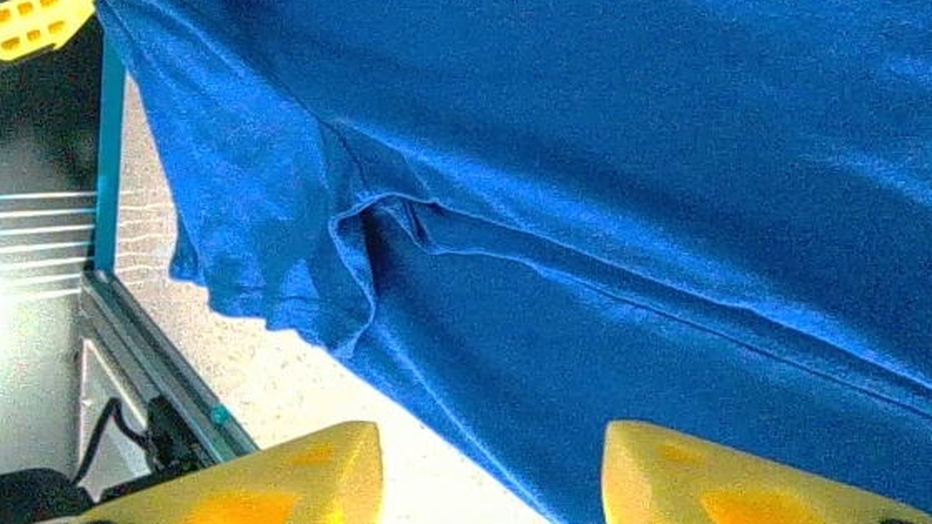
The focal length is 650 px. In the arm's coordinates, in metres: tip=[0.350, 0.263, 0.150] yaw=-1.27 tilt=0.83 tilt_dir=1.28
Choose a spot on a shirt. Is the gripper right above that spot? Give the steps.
Shirt: pixel (646, 170)
Spot straight below the gripper: (789, 312)
Gap right in the image ≈ -0.045 m
Gap up in the image ≈ 0.042 m
Image right, in the arm's axes = (cos(yaw), sin(yaw)) = (cos(-1.27), sin(-1.27)) = (0.296, -0.955)
Image up, in the arm's axes = (-sin(yaw), cos(yaw)) = (0.955, 0.296)
Move = gap right × image right + gap up × image up = -0.045 × (0.296, -0.955) + 0.042 × (0.955, 0.296) = (0.027, 0.055) m
Target = tip + move = (0.350, 0.263) + (0.027, 0.055) = (0.377, 0.318) m
Distance to move = √(0.027² + 0.055²) = 0.061 m
Lined up (within 0.02 m)? 0.061 ≥ 0.02, so no
